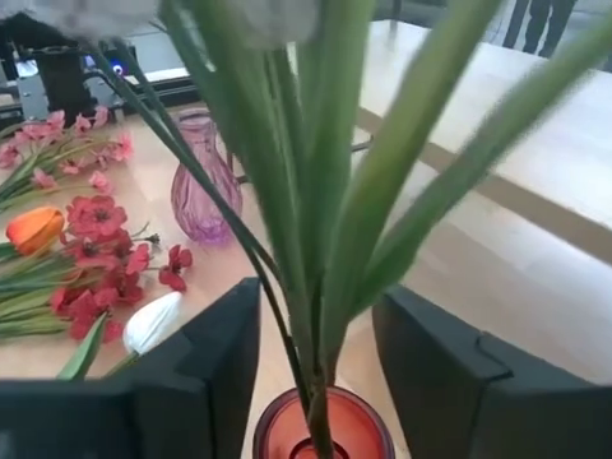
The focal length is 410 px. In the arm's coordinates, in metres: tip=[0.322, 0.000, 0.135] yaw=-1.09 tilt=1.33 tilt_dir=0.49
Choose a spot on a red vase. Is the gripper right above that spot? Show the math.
Red vase: pixel (362, 440)
Spot straight below the gripper: (320, 297)
Offset right in the image ≈ 0.013 m
Offset up in the image ≈ -0.011 m
Image right, in the arm's axes = (cos(yaw), sin(yaw)) = (cos(-1.09), sin(-1.09)) = (0.462, -0.887)
Image up, in the arm's axes = (-sin(yaw), cos(yaw)) = (0.887, 0.462)
Move = offset right * image right + offset up * image up = 0.013 * (0.462, -0.887) + (-0.011) * (0.887, 0.462) = (-0.004, -0.017) m
New position = tip + move = (0.322, 0.000) + (-0.004, -0.017) = (0.318, -0.017) m
Length of the move = sqrt((-0.004)^2 + (-0.017)^2) = 0.017 m
Lined up (within 0.02 m)? 0.017 < 0.02, so yes
